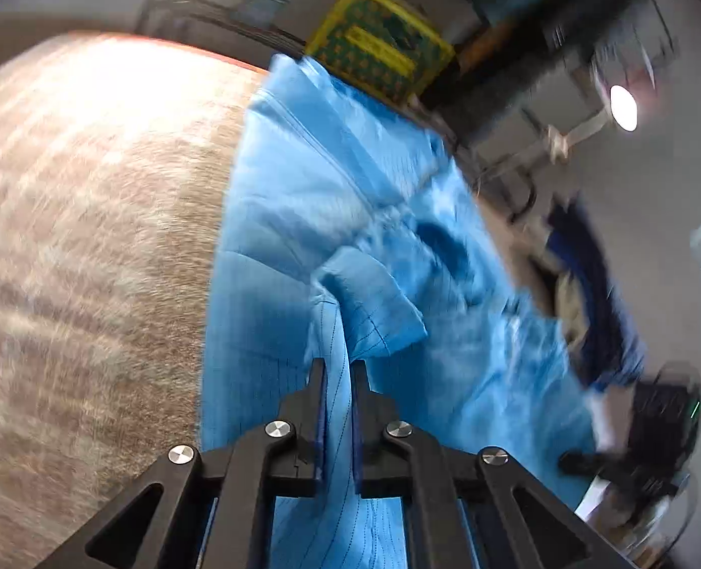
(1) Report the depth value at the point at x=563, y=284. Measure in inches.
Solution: I'd estimate 16.6 inches.
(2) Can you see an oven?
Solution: no
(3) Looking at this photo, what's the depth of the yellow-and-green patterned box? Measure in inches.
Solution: I'd estimate 26.0 inches.
